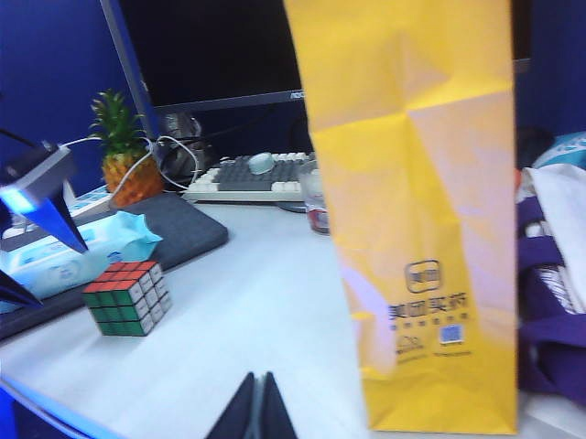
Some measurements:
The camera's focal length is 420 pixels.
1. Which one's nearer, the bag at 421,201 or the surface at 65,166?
The bag at 421,201.
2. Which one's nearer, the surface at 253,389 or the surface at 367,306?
The surface at 253,389.
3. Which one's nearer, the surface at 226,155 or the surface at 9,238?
The surface at 9,238.
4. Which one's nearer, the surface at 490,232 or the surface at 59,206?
The surface at 490,232.
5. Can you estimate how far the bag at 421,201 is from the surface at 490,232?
About 39 millimetres.
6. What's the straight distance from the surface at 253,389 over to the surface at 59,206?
About 408 millimetres.
